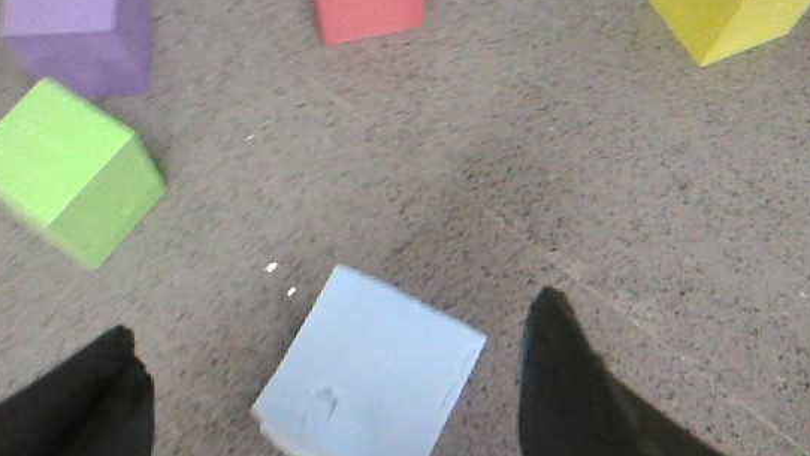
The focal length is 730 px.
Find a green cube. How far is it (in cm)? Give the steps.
Position in the image: (72, 171)
Edges: (4, 115), (136, 223)
Size in the image = √((136 − 4)² + (223 − 115)²) = 171 px
Physical size ≈ 8.3 cm
Distance from the camera = focal length × physical size ÷ size in the image = 730 × 8.3 ÷ 171 = 35.4 cm
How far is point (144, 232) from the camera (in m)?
0.40
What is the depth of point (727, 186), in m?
0.40
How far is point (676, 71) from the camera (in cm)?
43.6
